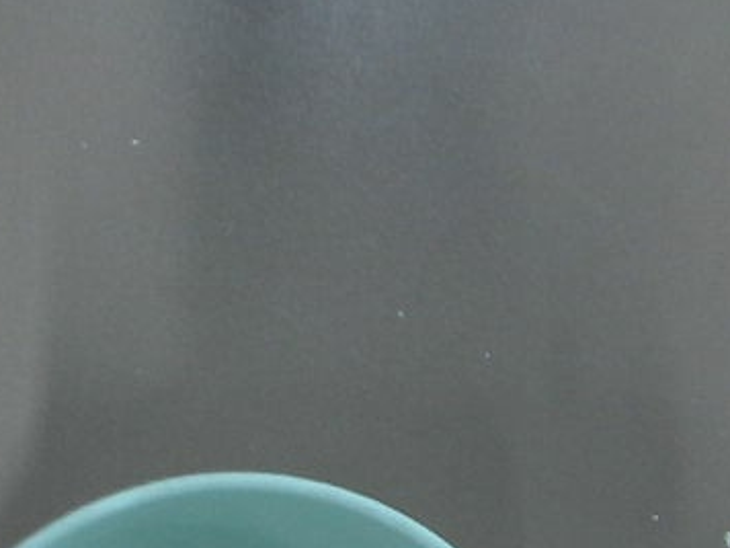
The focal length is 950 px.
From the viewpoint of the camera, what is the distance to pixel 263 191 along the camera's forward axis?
24.6cm

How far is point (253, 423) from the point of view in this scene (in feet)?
0.776

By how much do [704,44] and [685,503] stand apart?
123 millimetres

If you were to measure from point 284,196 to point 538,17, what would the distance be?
0.084 meters

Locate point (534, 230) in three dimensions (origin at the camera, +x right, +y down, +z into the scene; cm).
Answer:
(4.4, -1.1, 25.0)

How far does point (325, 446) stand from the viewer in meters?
0.237

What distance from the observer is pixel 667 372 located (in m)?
0.247

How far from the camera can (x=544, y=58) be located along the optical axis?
25.8cm

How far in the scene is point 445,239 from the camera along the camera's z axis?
0.248 m

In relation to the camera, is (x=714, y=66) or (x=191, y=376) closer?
(x=191, y=376)

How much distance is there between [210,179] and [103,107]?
3.4 cm

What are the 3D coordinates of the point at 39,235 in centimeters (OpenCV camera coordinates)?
(-8.3, -1.0, 24.0)

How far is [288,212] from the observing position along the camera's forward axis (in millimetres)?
246

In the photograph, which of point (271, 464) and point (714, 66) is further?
point (714, 66)

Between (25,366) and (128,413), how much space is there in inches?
1.11

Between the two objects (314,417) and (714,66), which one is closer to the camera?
(314,417)

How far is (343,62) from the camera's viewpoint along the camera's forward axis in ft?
0.833

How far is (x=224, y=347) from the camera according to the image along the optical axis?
23.9cm

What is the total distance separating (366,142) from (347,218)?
21 mm

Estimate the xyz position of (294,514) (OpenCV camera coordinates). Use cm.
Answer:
(-1.4, 4.8, 18.7)

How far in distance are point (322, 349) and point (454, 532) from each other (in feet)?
0.185
